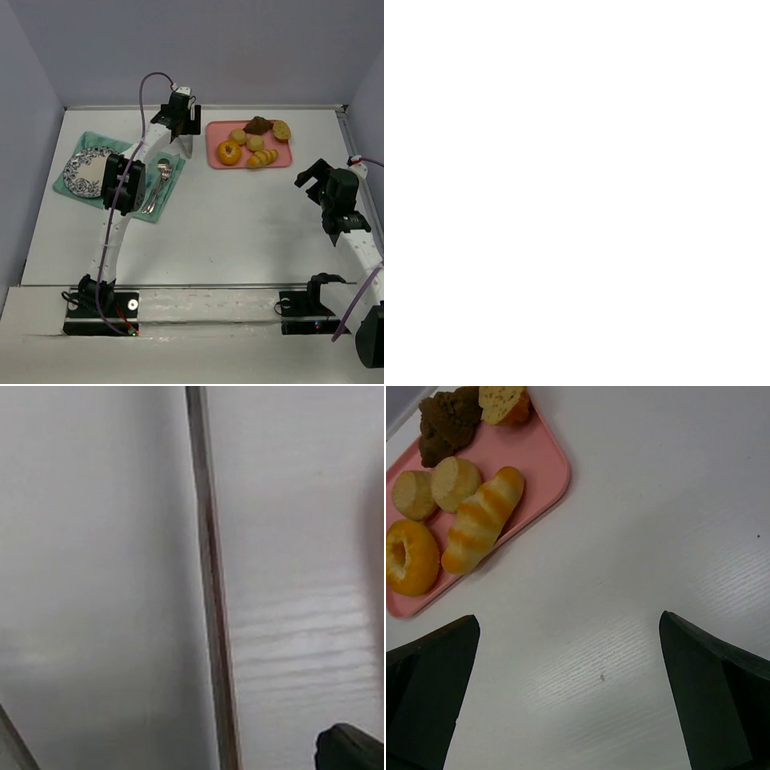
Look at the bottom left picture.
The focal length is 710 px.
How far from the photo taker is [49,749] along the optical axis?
188 mm

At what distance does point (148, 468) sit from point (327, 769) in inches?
3.93

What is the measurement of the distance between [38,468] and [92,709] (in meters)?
0.068

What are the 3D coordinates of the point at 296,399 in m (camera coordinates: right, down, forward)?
(0.029, -0.050, 0.208)

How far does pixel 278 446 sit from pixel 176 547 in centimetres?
4.1

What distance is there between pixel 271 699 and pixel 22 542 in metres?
0.082

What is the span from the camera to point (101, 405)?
20.0 cm

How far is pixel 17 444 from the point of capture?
196mm

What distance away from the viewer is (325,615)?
0.203 m

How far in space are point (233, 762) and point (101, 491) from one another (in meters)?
0.084

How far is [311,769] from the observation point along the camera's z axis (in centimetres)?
19.8

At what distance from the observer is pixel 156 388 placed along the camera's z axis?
0.203 meters

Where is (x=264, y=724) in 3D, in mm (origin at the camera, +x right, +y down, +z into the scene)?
(20, 41, 197)

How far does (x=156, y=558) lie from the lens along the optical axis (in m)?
0.198

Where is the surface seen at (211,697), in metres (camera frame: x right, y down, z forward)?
(0.005, 0.033, 0.196)

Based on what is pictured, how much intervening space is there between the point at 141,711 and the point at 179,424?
0.081 m

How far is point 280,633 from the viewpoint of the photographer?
0.201 meters

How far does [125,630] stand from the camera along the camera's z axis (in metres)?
0.195
